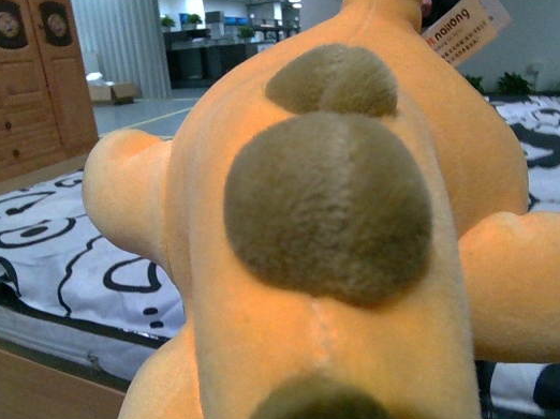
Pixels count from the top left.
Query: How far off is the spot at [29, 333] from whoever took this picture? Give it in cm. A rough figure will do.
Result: approximately 51 cm
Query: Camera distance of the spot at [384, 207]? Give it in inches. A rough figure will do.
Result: approximately 2 in
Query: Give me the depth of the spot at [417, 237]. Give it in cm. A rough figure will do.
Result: approximately 6 cm
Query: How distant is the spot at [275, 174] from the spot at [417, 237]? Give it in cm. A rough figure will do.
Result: approximately 2 cm
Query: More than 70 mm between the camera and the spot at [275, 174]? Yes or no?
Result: no
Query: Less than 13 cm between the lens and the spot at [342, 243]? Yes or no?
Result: yes
